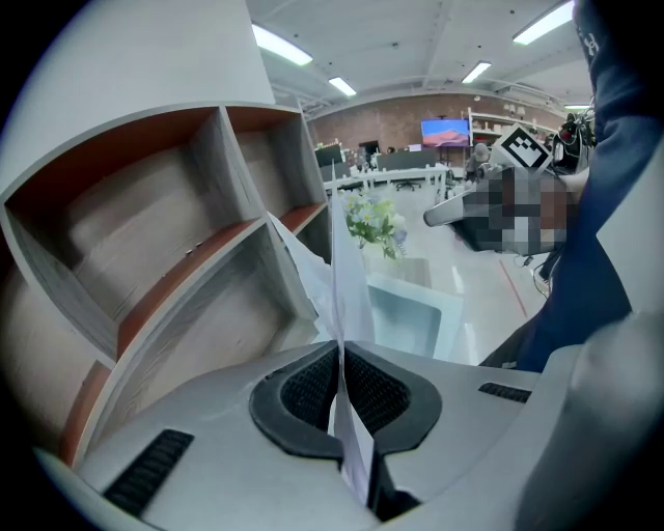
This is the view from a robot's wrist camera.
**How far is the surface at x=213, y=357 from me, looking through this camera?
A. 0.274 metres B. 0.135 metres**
A. 0.274 metres

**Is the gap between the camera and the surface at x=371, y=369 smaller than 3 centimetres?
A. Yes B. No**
B. No

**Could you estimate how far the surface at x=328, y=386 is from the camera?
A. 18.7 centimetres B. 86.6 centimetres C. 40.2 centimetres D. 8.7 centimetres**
D. 8.7 centimetres

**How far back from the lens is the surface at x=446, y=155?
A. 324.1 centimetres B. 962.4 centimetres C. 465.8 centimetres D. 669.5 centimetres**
A. 324.1 centimetres

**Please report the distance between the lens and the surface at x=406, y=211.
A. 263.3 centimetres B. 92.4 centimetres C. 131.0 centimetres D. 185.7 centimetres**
A. 263.3 centimetres

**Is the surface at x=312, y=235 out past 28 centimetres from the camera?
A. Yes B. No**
A. Yes

